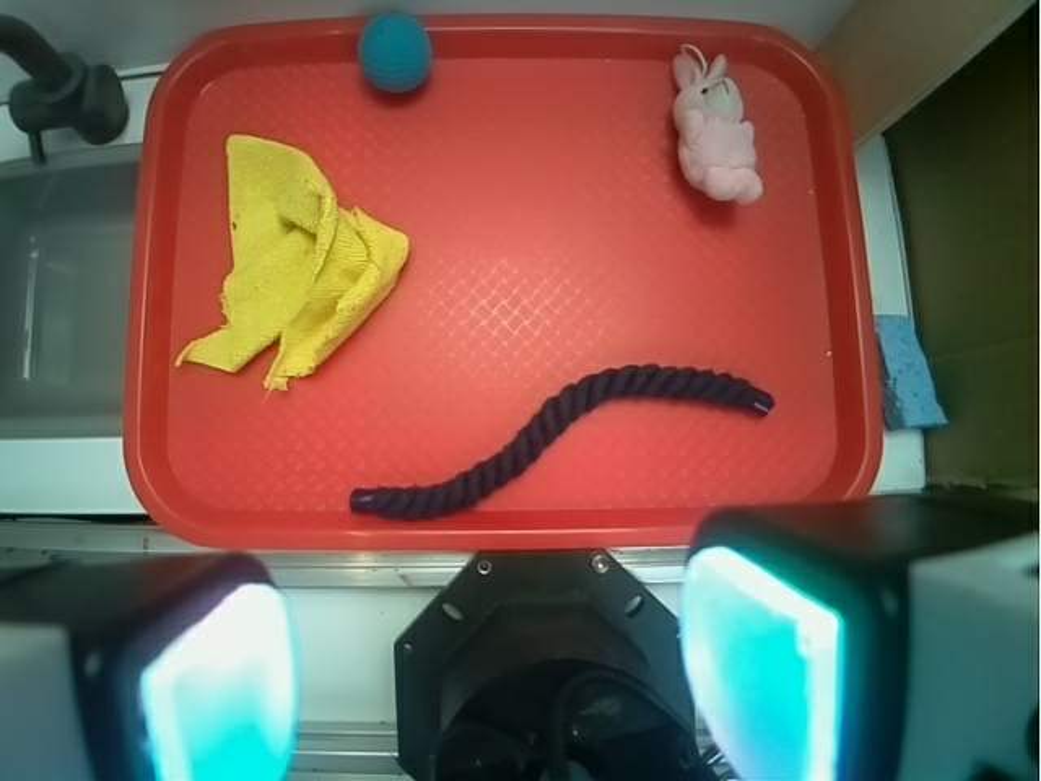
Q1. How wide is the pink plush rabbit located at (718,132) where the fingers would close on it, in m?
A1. 0.037 meters

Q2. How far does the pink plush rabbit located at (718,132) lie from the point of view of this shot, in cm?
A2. 27.2 centimeters

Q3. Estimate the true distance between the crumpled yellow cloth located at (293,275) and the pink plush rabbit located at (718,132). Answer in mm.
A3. 235 millimeters

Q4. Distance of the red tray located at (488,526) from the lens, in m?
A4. 0.272 meters

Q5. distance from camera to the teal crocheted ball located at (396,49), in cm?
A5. 27.7 centimeters

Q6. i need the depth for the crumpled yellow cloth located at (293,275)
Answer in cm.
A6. 28.1 centimeters

